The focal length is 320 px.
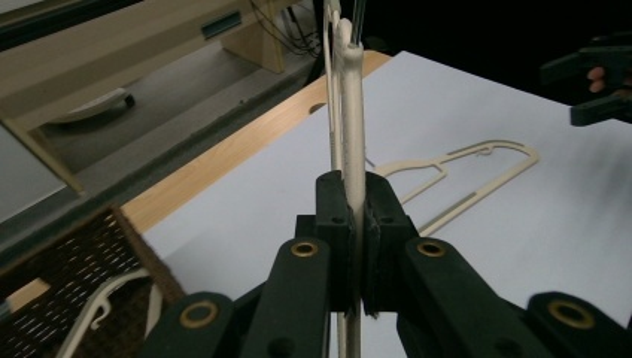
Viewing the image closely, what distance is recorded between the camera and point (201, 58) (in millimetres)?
2071

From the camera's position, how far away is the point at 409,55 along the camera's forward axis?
699mm

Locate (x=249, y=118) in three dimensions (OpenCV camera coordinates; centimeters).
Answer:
(-33.9, -30.6, 163.8)

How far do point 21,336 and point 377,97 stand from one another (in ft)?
1.942

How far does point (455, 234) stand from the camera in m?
0.407

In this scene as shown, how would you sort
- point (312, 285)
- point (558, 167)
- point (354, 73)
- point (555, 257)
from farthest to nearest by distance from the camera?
point (558, 167), point (555, 257), point (354, 73), point (312, 285)

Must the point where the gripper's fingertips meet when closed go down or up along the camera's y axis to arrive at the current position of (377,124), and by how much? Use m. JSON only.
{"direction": "up", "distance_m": 0.102}

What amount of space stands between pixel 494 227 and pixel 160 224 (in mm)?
453

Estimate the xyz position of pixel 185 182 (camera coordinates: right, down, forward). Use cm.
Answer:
(-21.8, 0.6, 53.8)

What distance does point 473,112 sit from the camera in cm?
55.7

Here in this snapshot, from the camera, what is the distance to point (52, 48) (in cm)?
110.3

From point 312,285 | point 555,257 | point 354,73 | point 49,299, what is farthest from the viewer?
point 555,257

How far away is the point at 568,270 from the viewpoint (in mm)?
363

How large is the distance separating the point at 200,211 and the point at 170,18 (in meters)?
1.186

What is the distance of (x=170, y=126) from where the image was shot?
162.5cm

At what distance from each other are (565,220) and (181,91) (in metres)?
1.876

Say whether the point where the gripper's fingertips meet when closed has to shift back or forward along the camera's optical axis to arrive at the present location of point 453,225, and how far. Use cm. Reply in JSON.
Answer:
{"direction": "forward", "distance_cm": 30.2}

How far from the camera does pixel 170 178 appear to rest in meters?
0.549

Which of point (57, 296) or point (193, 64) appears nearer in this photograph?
point (57, 296)

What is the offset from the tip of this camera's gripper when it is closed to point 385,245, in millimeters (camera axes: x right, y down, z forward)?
(7, 9, -35)

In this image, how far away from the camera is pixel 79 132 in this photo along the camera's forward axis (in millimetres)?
1665

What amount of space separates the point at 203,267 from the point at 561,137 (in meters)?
0.560

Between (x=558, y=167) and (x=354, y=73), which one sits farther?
(x=558, y=167)

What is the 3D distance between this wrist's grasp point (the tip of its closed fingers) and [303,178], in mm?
382

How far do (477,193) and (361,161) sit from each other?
1.351 ft

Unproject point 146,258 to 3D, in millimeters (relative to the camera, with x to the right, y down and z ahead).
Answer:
(-152, 71, 288)

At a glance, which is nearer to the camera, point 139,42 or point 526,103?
point 526,103
